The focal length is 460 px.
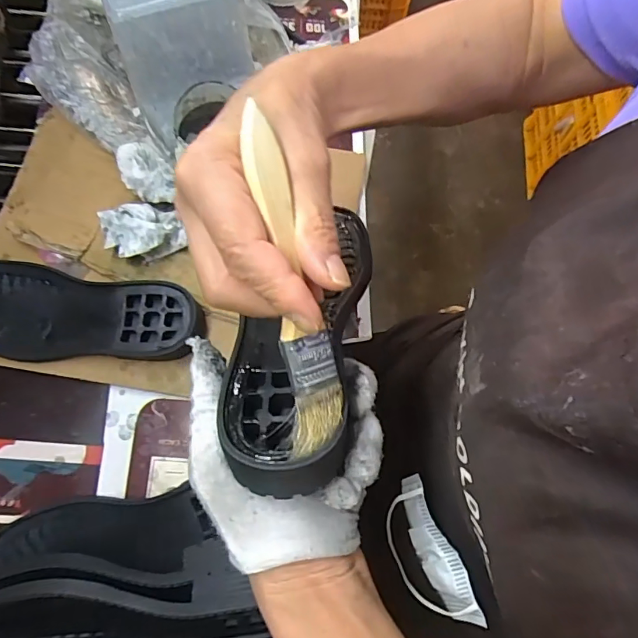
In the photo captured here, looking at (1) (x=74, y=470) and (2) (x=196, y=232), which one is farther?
(1) (x=74, y=470)

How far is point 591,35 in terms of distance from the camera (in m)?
0.267

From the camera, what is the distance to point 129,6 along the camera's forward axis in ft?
1.060

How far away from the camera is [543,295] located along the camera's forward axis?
17.6 centimetres

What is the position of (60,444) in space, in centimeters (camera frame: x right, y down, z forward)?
(-20.3, 9.8, 36.3)

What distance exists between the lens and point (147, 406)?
372 mm

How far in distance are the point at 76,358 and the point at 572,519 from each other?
1.150 ft

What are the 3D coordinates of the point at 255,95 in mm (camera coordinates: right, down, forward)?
(-28, -99, 204)

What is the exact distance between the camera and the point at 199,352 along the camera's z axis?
24.4 centimetres

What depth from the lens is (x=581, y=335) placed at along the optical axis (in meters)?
0.159

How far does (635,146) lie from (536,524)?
16.0 centimetres

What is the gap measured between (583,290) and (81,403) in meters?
0.364

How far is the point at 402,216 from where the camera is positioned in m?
1.340

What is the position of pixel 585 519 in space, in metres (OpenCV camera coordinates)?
(0.088, 0.066, 0.152)

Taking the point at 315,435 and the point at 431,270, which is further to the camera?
the point at 431,270

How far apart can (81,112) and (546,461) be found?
1.534ft

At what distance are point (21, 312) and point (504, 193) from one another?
130.6 centimetres

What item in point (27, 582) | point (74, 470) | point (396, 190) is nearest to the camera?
point (27, 582)

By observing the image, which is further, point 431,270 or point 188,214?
point 431,270

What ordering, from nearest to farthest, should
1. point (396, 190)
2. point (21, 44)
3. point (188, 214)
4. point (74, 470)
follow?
point (188, 214) < point (74, 470) < point (21, 44) < point (396, 190)

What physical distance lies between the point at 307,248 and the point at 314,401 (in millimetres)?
65

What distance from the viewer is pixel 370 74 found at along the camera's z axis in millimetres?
252

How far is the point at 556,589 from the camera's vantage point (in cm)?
16.7
